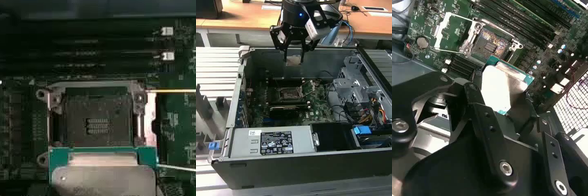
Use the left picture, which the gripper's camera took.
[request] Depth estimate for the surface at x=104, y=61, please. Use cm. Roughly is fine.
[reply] 33
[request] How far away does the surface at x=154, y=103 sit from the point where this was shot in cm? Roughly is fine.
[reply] 32
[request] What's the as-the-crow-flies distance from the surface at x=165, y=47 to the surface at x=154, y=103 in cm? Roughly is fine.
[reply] 5
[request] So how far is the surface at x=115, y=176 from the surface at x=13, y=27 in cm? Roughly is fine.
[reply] 20
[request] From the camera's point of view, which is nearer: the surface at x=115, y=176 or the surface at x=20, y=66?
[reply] surface at x=115, y=176
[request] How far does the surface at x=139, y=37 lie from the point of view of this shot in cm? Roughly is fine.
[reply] 33
